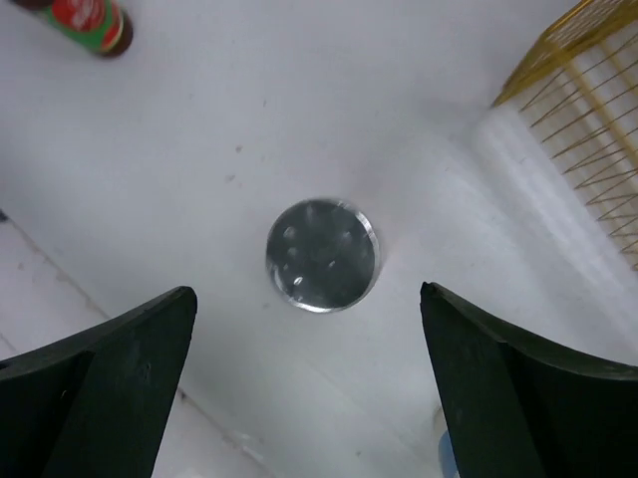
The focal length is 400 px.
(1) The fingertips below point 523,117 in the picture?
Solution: yes
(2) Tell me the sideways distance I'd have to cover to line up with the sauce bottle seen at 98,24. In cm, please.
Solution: left 18.5 centimeters
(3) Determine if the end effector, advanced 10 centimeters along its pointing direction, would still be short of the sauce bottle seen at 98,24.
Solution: yes
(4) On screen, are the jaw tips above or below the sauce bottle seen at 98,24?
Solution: below
